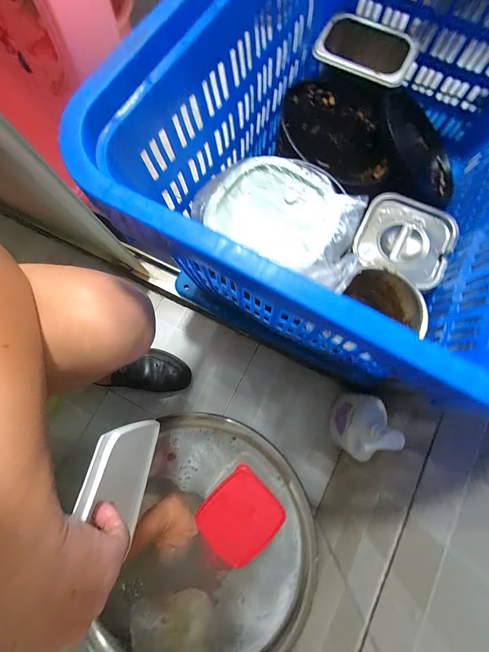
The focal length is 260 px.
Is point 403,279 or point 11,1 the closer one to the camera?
point 403,279

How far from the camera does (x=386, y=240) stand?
42.1 cm

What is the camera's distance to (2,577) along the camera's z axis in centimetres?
16.4

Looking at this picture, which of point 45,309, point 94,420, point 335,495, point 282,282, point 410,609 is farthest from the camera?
point 94,420

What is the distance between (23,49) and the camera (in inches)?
25.86

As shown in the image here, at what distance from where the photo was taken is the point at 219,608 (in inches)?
18.84

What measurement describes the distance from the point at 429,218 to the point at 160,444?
0.634 m

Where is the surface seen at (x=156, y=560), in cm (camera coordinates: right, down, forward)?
(-16.3, 43.6, 48.8)

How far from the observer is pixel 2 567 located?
0.538 ft

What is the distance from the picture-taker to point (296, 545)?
1.554 ft

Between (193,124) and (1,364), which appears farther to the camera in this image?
(193,124)

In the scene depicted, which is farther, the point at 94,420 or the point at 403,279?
the point at 94,420

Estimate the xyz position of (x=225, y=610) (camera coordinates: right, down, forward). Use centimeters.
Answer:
(-3.4, 51.8, 47.7)

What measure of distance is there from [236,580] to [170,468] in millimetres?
232

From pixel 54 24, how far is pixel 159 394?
66.9 centimetres

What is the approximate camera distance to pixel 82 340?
9.78 inches

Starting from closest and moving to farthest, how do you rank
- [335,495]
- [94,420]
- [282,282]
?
1. [282,282]
2. [335,495]
3. [94,420]

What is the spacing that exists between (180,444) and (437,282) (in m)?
0.535

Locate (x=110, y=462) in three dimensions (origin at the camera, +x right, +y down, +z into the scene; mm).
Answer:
(-217, 222, 424)

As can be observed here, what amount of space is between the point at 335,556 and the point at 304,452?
0.691ft

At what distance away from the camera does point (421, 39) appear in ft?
1.524

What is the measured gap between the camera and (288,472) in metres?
0.504

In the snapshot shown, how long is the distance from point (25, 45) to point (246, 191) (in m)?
0.786
